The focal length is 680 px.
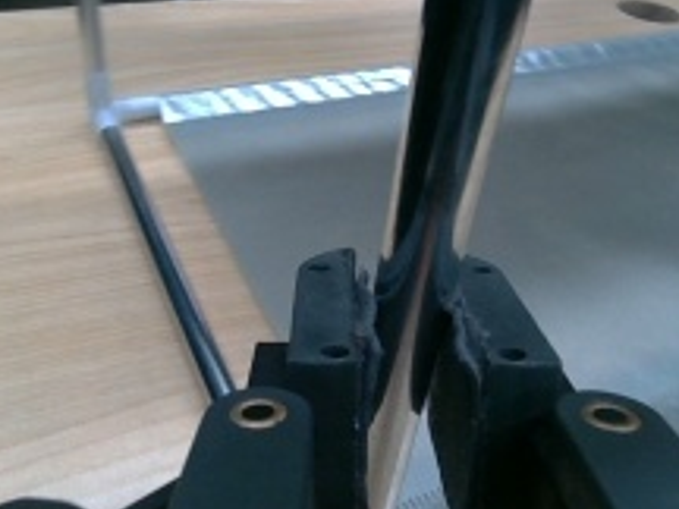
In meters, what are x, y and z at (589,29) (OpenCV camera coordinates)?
(0.177, -0.159, 0.490)

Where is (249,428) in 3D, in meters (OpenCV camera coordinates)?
(-0.009, 0.018, 0.070)

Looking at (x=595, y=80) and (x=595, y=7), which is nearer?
(x=595, y=80)

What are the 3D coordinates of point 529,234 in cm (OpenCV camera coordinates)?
(8.0, -0.8, 28.8)

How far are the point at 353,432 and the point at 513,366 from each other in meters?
0.02

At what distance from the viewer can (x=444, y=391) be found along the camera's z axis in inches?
3.55

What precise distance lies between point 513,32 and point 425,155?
0.63 inches

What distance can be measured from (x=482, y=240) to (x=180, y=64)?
20.9cm

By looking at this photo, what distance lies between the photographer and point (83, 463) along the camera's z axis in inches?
7.30

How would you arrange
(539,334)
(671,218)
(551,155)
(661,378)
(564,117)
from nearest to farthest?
(539,334) → (661,378) → (671,218) → (551,155) → (564,117)

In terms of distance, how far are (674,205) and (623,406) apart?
27.3 centimetres

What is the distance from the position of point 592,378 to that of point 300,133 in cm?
18.1

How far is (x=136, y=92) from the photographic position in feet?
1.17

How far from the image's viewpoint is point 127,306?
0.769 ft

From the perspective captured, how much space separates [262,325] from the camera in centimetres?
23.3

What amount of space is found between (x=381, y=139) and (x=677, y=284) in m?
0.15

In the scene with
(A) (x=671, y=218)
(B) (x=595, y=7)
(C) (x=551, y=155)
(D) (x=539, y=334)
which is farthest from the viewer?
(B) (x=595, y=7)

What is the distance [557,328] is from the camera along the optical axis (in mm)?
245

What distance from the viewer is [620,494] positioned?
60 mm

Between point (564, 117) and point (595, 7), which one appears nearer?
point (564, 117)

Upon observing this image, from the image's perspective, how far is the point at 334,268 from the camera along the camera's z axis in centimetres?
10.3

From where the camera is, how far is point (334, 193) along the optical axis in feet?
0.98
